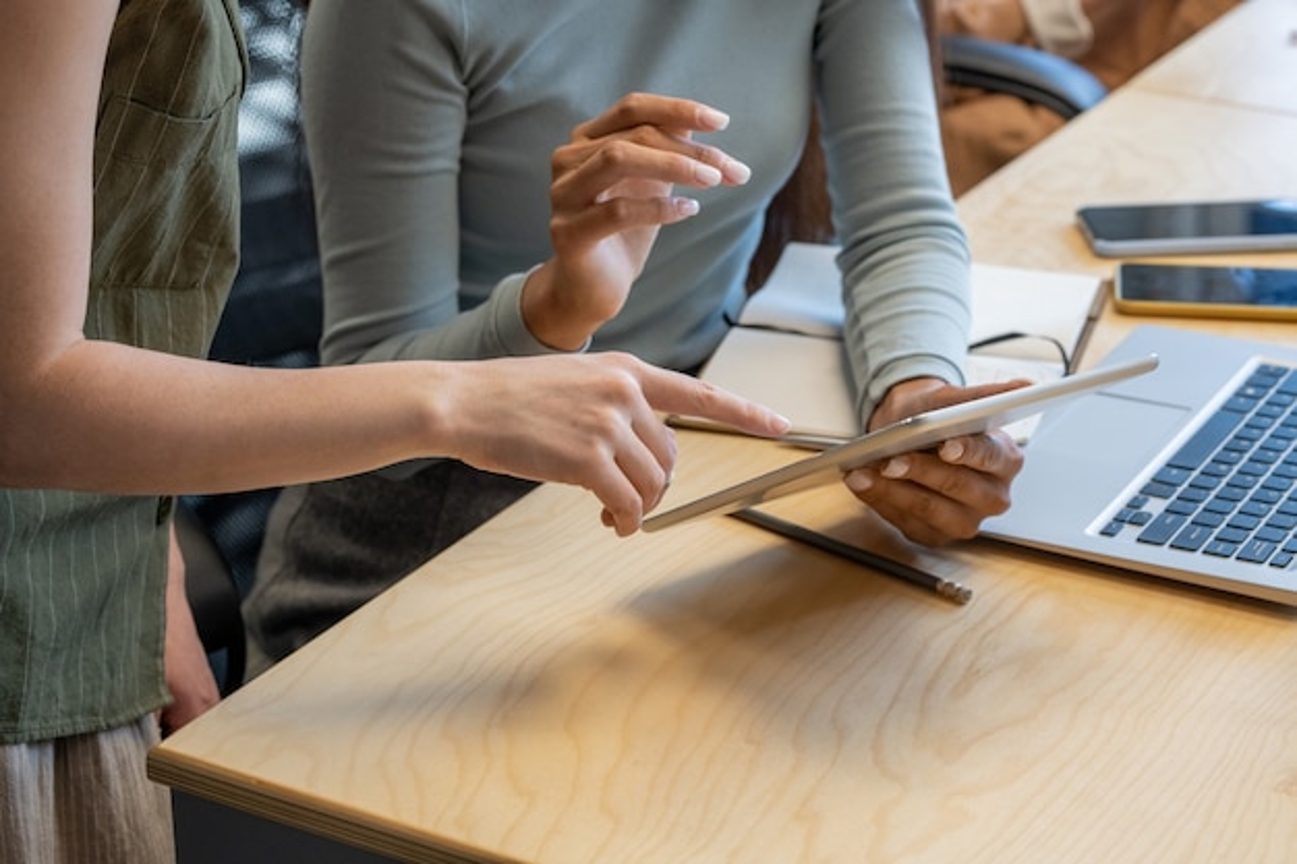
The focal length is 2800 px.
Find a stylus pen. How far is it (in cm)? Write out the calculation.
Position in the image: (856, 554)
Opposite edges: (734, 512), (970, 597)
Apparent size = √((970 - 734)² + (597 - 512)²) = 251 px
True size ≈ 11.4 cm
Distance from the camera = focal length × true size / apparent size = 2800 × 11.4 / 251 = 127.2 cm
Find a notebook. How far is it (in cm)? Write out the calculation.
Position in the image: (815, 351)
Opposite edges: (707, 363), (1092, 313)
Apparent size = √((1092 - 707)² + (363 - 313)²) = 388 px
True size ≈ 21.2 cm
Distance from the camera = focal length × true size / apparent size = 2800 × 21.2 / 388 = 153.0 cm
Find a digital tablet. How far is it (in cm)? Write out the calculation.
Position in the image: (900, 442)
Opposite edges: (643, 525), (1157, 359)
Apparent size = √((1157 - 643)² + (525 - 359)²) = 540 px
True size ≈ 23.6 cm
Distance from the camera = focal length × true size / apparent size = 2800 × 23.6 / 540 = 122.4 cm
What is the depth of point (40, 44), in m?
1.04
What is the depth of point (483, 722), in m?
1.17
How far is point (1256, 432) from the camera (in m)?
1.38
